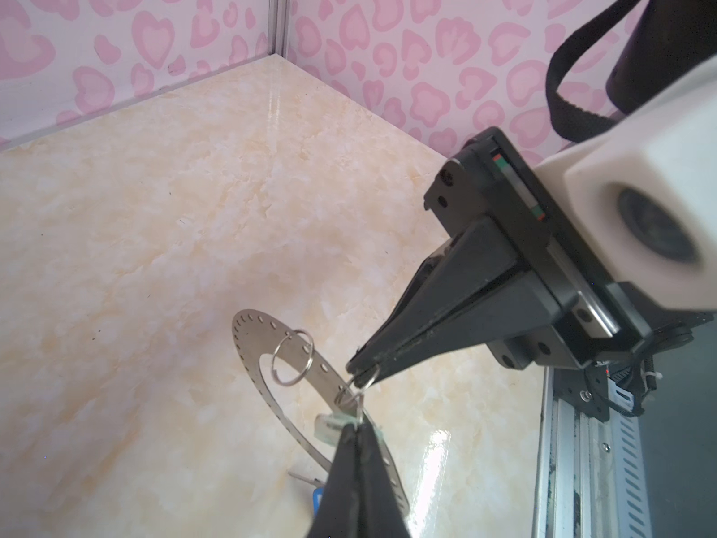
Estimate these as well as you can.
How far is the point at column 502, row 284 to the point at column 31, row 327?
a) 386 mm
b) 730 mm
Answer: a
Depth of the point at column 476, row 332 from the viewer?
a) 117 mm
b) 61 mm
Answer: a
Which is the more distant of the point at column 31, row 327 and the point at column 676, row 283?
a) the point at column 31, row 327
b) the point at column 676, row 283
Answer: a
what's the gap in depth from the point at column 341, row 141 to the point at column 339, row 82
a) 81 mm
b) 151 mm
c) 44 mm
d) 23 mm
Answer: b
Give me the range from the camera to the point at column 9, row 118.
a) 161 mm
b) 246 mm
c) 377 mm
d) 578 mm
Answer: c
